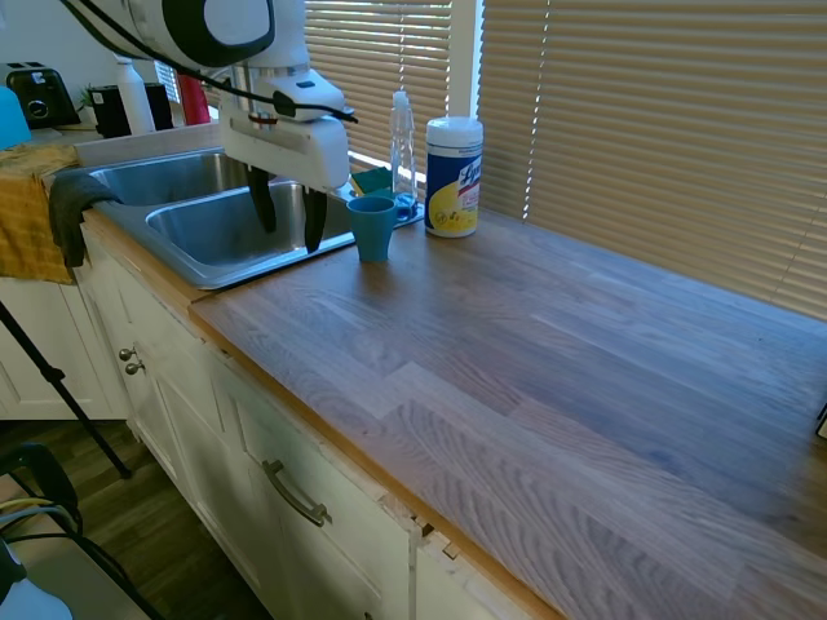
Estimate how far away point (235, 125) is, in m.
0.629
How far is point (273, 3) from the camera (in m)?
0.476
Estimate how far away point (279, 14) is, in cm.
50.4
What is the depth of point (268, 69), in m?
0.527
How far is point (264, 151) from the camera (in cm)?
61.1
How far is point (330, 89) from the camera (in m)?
0.552
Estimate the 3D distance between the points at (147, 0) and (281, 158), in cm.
19.8
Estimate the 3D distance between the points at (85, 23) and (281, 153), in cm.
21.1
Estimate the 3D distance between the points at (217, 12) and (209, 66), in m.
0.048
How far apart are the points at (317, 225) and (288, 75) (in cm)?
17.3
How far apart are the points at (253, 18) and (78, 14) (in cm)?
17.2
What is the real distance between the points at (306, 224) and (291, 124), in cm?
12.6
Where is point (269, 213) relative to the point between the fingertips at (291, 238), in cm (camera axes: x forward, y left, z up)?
0.5, 3.1, 3.4
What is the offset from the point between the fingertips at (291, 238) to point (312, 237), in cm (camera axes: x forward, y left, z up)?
-4.3, -3.6, -0.4
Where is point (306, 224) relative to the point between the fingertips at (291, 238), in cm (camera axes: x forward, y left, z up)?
-5.2, -3.2, 1.0
